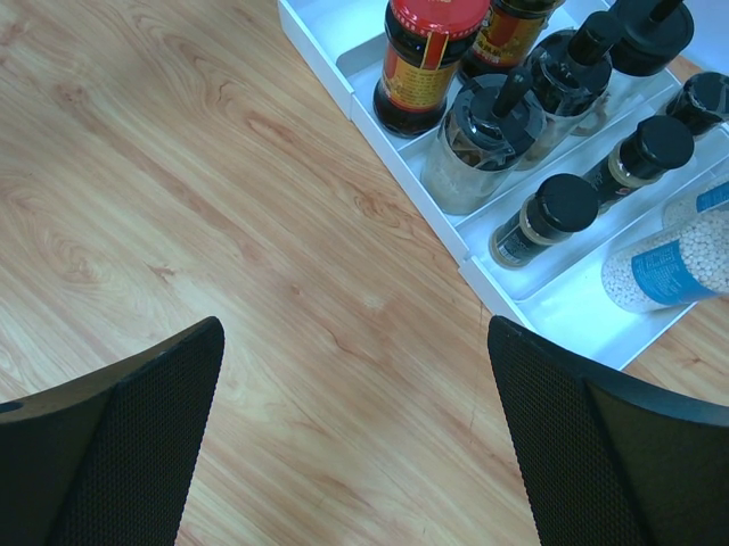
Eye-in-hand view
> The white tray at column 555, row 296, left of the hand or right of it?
That's right.
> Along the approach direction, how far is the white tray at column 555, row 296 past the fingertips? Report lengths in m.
About 0.150m, forward only.
